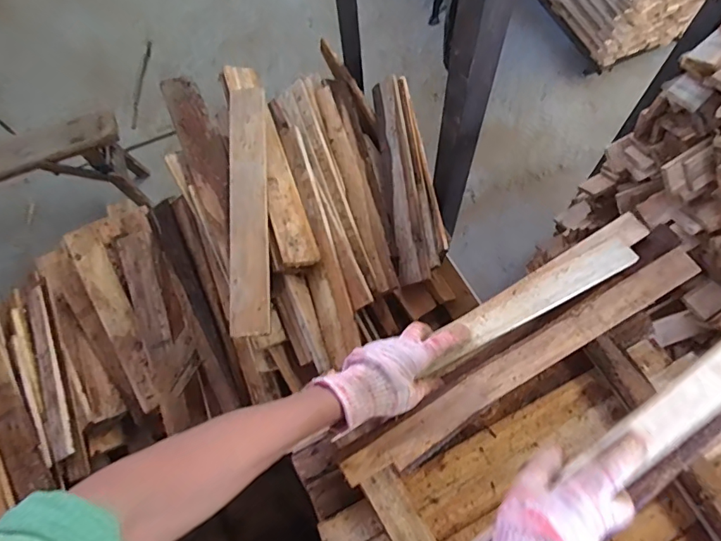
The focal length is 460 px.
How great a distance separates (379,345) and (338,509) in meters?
0.21

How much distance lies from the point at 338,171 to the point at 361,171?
58 millimetres

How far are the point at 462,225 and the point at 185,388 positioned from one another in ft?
4.44

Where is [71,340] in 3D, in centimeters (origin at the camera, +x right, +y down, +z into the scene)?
(-74.6, 18.2, 126.1)

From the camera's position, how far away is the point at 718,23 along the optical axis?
881mm

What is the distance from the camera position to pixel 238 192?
0.90 m

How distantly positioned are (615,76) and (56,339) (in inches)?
98.48

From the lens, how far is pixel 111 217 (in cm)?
135.8

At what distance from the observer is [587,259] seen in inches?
22.85

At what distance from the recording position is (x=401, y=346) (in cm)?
53.3

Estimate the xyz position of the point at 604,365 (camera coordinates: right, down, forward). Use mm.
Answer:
(307, 119, 561)

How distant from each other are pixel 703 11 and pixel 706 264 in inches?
22.54

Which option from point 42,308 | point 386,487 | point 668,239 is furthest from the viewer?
point 42,308

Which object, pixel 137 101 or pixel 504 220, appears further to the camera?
pixel 137 101

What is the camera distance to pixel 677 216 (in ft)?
3.64

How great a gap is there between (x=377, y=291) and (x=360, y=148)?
1.204 ft

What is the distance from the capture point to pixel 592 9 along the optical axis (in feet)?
6.83

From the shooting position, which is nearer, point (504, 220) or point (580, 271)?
point (580, 271)

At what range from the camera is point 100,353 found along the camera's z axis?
1.23m

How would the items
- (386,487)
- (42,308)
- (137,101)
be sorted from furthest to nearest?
(137,101)
(42,308)
(386,487)

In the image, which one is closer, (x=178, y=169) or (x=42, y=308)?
(x=178, y=169)

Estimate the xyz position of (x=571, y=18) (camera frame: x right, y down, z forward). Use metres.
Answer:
(1.063, -1.261, 2.253)

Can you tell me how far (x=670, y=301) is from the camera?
1.18 metres
